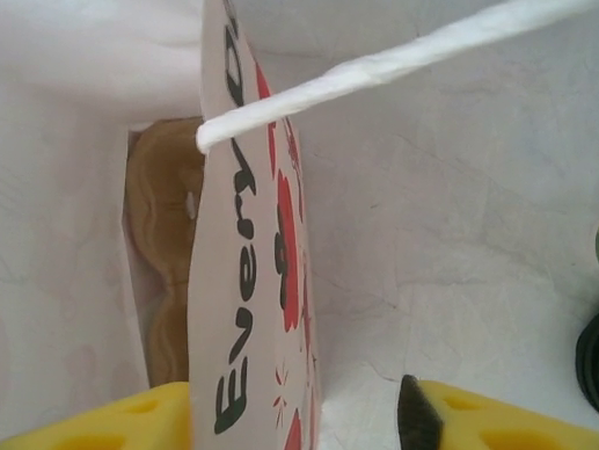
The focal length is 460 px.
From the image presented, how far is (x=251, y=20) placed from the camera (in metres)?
0.35

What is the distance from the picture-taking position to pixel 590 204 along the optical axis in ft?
1.08

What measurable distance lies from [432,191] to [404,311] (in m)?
0.09

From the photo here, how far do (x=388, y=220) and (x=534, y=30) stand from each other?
17.4 centimetres

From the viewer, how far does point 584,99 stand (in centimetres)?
33.3

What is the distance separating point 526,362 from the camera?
0.33 meters

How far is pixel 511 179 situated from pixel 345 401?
0.21 meters

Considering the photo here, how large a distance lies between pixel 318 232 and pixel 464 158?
0.12m

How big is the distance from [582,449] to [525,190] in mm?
304

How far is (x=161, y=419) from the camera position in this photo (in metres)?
0.07

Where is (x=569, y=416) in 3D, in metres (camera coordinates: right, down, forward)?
(0.196, 0.139, 0.327)

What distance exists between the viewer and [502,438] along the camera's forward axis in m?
0.07

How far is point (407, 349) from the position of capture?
33.7 cm

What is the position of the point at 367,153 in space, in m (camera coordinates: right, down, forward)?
(0.051, -0.053, 0.344)

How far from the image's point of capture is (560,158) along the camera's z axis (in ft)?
1.09

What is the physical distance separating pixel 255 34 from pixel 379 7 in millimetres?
96

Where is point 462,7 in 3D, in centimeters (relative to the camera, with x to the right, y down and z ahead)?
(12.2, -16.2, 34.2)

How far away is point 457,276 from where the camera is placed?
33.6 centimetres
